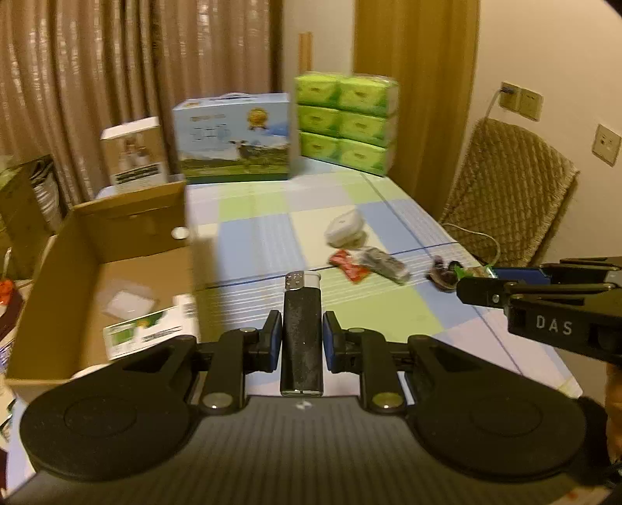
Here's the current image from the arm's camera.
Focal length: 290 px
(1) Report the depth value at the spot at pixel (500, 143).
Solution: 74.3 cm
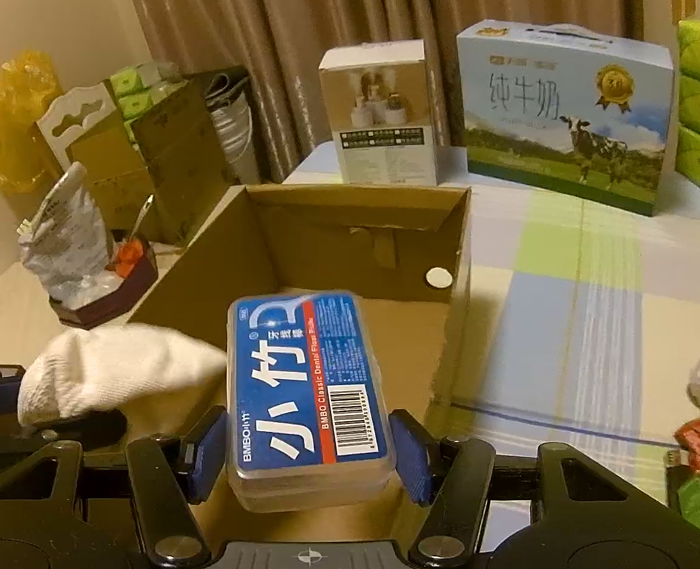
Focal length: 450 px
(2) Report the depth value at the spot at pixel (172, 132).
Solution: 114.7 cm
